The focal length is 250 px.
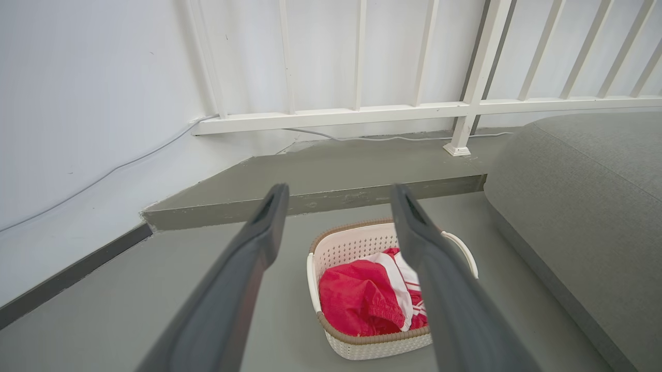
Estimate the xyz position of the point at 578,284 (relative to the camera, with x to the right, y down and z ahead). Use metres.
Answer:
(0.450, 0.196, 0.438)

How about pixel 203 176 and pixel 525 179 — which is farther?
pixel 203 176

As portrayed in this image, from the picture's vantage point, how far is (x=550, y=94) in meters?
0.95

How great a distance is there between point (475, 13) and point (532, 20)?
0.21m

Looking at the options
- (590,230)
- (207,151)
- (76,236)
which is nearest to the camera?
(590,230)

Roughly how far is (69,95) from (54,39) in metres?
0.10

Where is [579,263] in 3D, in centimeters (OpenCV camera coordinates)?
(44.6, 15.5, 43.4)

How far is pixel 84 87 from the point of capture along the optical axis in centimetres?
48.3

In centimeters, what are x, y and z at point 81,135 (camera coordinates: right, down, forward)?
(-52.2, -8.9, 50.7)

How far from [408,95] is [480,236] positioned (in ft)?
2.03

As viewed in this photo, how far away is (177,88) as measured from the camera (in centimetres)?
63.1

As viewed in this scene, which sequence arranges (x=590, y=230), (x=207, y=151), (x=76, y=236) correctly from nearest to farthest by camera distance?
(x=590, y=230) < (x=76, y=236) < (x=207, y=151)

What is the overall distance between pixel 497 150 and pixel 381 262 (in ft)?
2.42

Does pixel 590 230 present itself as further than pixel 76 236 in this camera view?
No

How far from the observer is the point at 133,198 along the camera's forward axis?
64.0cm

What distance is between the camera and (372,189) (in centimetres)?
77.7

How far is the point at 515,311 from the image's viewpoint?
52.3cm

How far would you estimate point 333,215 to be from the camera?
0.78 meters

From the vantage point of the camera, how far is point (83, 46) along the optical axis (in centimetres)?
45.8

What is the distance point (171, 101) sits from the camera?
0.63 metres

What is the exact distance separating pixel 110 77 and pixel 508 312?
3.172 ft

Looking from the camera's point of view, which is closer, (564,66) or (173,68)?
(173,68)

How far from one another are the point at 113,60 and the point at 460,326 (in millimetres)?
715
